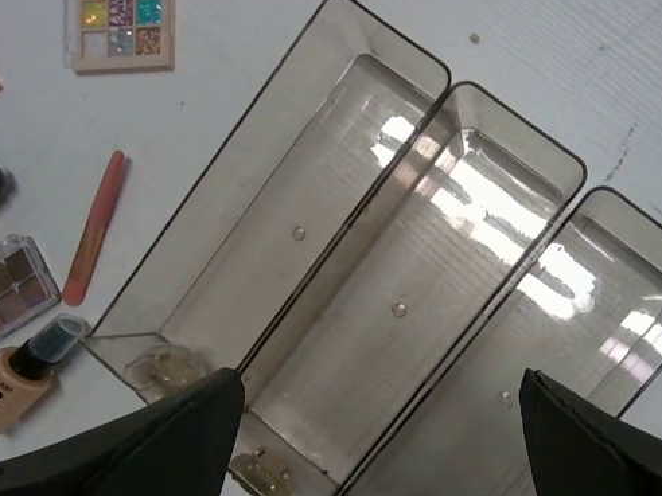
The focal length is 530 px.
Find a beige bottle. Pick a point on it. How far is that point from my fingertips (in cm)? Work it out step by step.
Where the fingertips would meet: pixel (380, 382), depth ≈ 14.9 cm
Beige bottle: pixel (18, 375), depth ≈ 32.6 cm
Ahead = object depth - fingertip depth = 32.6 - 14.9 = 17.7 cm
Right of the fingertips ≈ -23.4 cm
Down from the fingertips ≈ 1.6 cm
Straight-line distance = sqrt(ahead^2 + right^2 + down^2) = sqrt(17.7^2 + (-23.4)^2 + 1.6^2) = 29.4 cm
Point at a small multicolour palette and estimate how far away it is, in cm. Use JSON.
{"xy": [123, 32], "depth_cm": 33.9}
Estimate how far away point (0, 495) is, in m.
0.062
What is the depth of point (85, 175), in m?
0.347
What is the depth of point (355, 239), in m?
0.302
